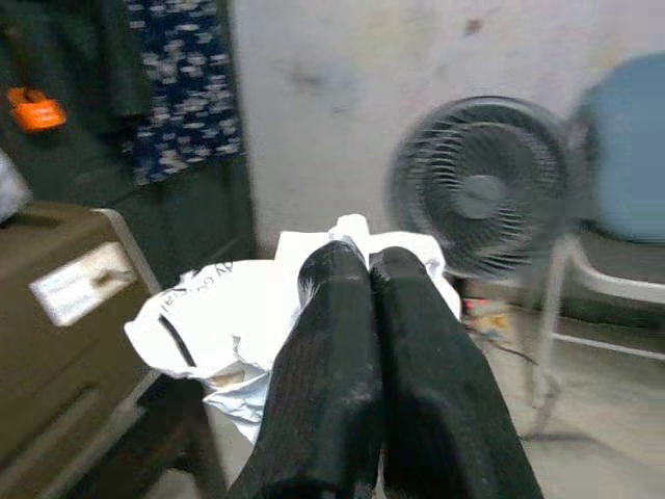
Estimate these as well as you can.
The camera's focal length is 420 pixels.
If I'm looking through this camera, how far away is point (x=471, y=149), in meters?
0.568 m
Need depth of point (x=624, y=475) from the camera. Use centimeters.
87.6 cm
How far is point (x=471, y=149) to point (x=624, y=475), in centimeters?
79.3 cm
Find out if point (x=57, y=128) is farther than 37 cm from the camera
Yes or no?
Yes
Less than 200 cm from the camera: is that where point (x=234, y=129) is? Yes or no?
Yes
